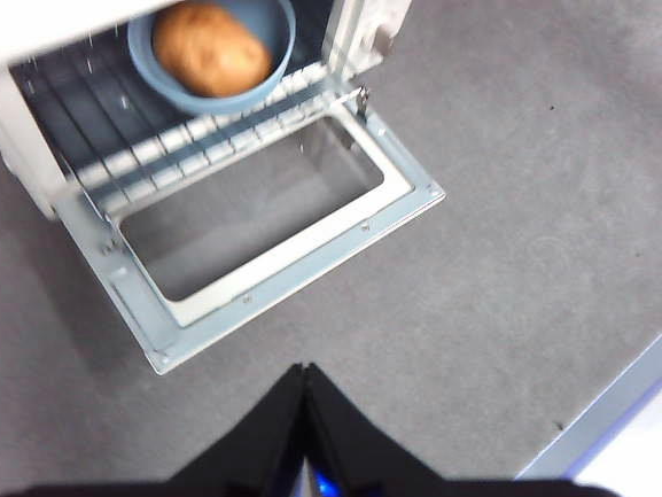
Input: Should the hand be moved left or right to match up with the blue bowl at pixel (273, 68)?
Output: Going by the photo, left.
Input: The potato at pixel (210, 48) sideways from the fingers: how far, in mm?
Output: About 68 millimetres left, I think.
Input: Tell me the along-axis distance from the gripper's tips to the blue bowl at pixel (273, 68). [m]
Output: Close to 0.332 metres.
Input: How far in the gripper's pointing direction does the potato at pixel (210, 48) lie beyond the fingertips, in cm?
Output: Roughly 30.4 centimetres.
